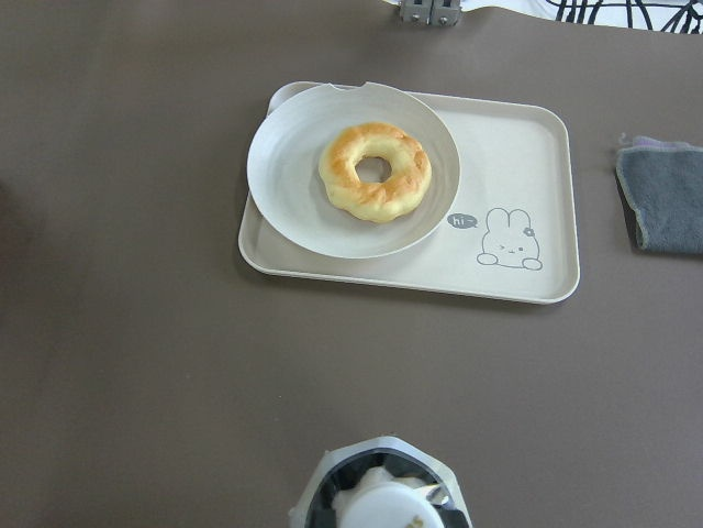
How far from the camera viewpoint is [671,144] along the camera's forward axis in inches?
20.38

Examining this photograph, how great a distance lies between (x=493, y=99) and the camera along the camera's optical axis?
546 mm

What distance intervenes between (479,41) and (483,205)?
0.717 feet

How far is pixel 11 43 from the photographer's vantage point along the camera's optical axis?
55.6 centimetres

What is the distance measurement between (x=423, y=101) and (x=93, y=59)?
35.7 cm

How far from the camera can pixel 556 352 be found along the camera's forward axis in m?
0.434

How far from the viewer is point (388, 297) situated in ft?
1.471

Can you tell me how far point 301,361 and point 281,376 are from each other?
20 millimetres

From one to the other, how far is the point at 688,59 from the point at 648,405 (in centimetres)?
41.3

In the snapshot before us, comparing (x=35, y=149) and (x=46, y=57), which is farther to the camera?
(x=46, y=57)

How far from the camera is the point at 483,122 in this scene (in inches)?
20.91

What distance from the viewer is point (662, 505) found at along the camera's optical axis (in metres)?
0.386

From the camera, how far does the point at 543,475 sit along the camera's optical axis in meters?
0.392

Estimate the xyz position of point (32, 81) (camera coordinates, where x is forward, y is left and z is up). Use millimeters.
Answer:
(535, 336, 194)

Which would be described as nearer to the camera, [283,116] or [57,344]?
[57,344]

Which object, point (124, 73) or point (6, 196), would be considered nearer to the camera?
point (6, 196)

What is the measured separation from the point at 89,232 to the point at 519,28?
514 millimetres

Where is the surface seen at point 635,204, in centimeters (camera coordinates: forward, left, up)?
(48.8, -27.1, 6.0)

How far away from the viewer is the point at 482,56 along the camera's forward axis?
572 mm

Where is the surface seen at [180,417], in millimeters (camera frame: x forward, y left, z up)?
(400, 134, -118)

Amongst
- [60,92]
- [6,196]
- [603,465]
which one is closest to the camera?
[603,465]

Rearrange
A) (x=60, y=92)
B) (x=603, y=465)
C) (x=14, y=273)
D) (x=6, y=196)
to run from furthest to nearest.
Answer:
(x=60, y=92) > (x=6, y=196) > (x=14, y=273) > (x=603, y=465)

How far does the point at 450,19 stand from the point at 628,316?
373mm
